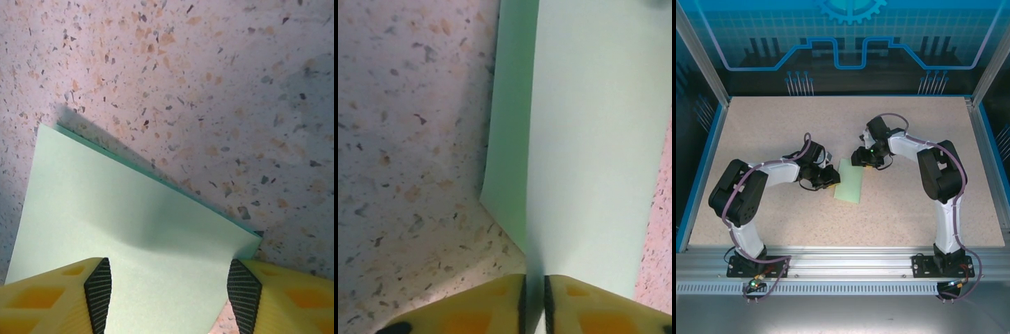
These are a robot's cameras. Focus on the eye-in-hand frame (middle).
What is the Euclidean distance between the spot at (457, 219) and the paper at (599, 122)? Around 60 millimeters.
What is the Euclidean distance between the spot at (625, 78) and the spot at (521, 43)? Around 50 millimeters.
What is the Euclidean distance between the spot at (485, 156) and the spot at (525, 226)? Around 27 millimeters.
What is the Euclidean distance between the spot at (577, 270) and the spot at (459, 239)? Around 60 millimeters.
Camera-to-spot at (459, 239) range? Around 97 millimeters.
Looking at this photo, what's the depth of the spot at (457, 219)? Around 94 millimeters.
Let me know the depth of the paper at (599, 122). Around 114 millimeters.
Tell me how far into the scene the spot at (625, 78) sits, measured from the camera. Around 116 millimeters.
